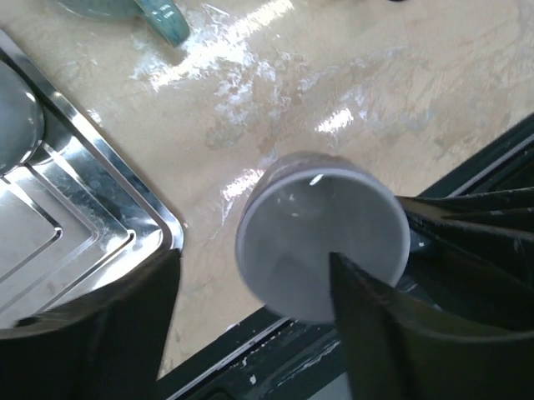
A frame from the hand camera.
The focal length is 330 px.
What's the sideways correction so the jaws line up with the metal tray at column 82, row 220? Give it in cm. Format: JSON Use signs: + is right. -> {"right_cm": -16.7}
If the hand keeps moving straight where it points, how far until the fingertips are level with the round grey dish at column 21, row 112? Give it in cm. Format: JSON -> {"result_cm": 10.7}
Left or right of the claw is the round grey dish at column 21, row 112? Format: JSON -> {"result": "left"}
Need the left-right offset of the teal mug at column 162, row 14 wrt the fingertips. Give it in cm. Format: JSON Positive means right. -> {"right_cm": -6.4}
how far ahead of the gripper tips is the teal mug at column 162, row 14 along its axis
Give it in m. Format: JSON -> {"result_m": 0.155}
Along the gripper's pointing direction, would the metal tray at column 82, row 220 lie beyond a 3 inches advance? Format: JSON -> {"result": true}
